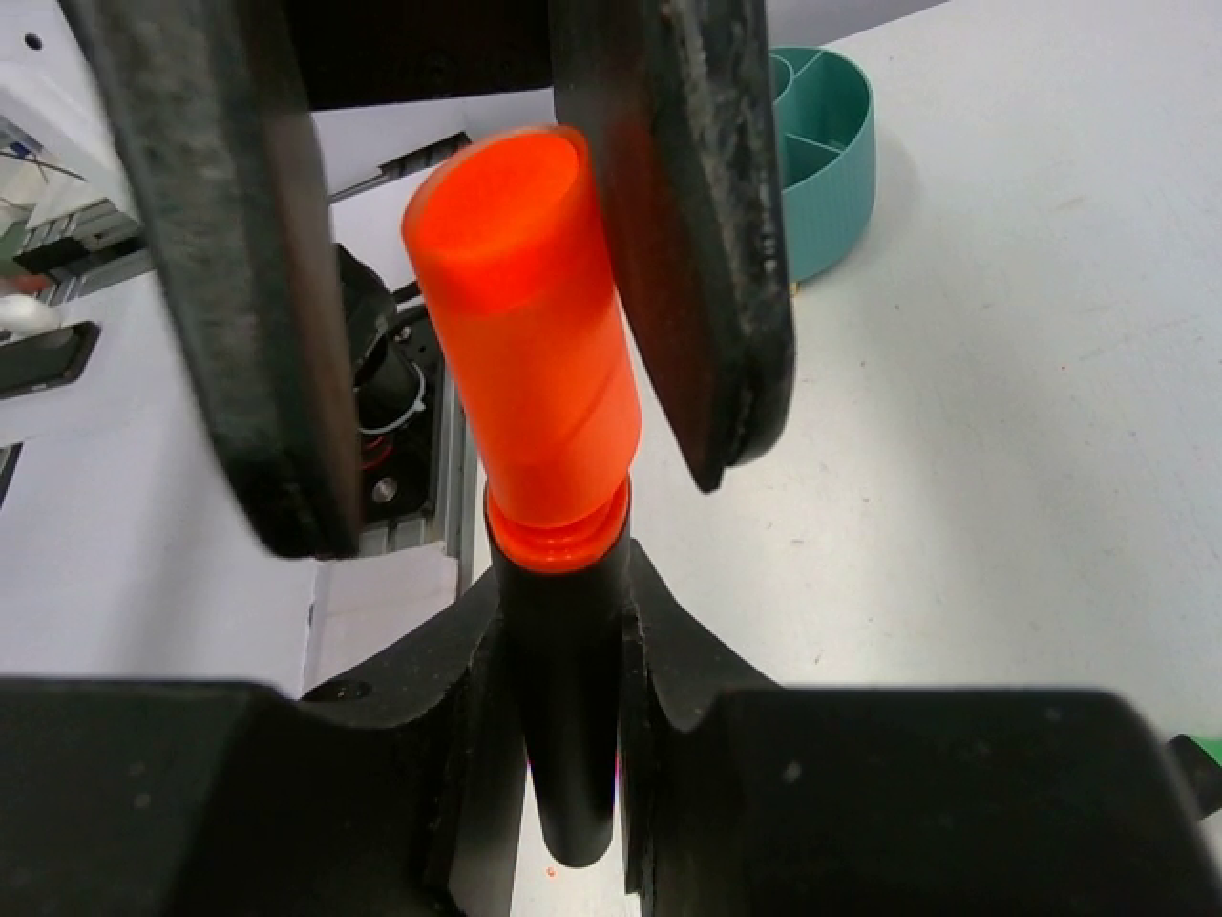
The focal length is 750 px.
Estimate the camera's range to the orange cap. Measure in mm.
62 mm
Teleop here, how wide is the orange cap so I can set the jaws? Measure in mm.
17 mm
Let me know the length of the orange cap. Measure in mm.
45 mm
